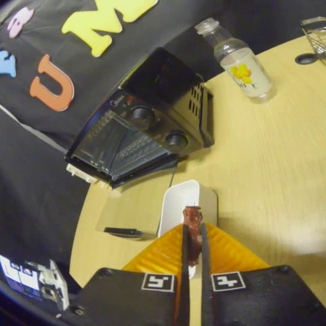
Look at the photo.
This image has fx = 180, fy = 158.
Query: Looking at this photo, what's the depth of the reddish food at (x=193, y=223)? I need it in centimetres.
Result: about 13.3 centimetres
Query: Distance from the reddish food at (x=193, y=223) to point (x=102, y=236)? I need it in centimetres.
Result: about 46.2 centimetres
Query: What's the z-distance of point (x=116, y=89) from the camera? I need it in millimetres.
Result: about 225 millimetres
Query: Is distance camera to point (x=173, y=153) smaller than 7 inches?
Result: no
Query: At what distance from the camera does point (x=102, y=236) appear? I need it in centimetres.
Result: about 48.7 centimetres
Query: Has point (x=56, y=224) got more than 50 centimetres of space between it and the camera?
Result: yes
